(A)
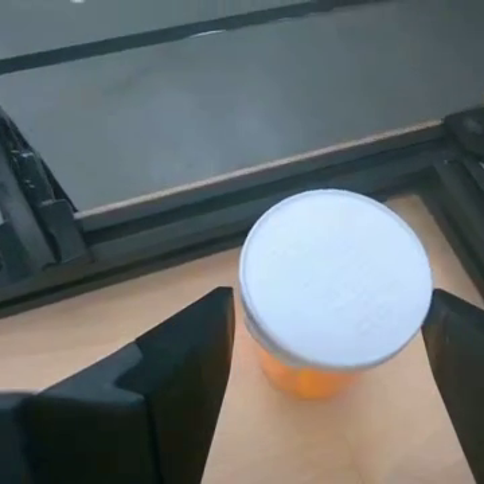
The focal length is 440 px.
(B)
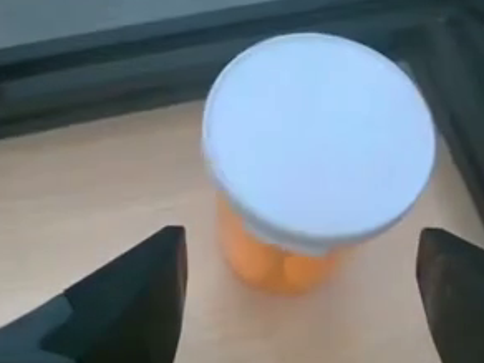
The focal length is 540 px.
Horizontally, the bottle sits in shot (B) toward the right.
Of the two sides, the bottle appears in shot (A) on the right.
